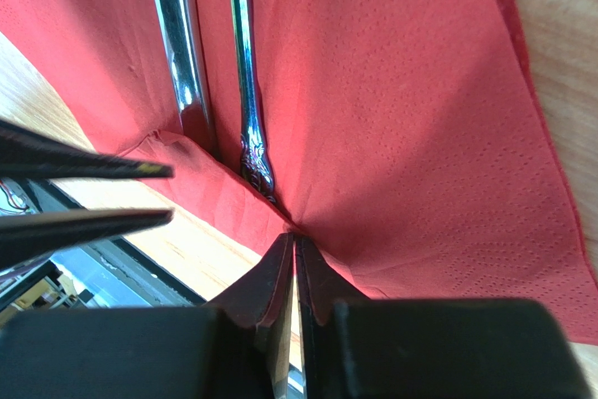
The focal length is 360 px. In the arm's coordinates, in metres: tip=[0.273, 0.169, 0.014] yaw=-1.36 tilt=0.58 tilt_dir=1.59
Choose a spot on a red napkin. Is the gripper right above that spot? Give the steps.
Red napkin: pixel (424, 189)
Going straight down, the gripper lands at: (296, 239)
Offset right in the picture ≈ 0.043 m
Offset up in the picture ≈ 0.050 m
Picture right, in the arm's axes = (cos(yaw), sin(yaw)) = (cos(-1.36), sin(-1.36)) = (0.209, -0.978)
Picture up, in the arm's axes = (-sin(yaw), cos(yaw)) = (0.978, 0.209)
Move = offset right * picture right + offset up * picture up = 0.043 * (0.209, -0.978) + 0.050 * (0.978, 0.209) = (0.058, -0.032) m
New position = tip + move = (0.273, 0.169) + (0.058, -0.032) = (0.331, 0.137) m
Length of the move = sqrt(0.058^2 + (-0.032)^2) = 0.066 m
Lined up (within 0.02 m)? 0.066 >= 0.02, so no
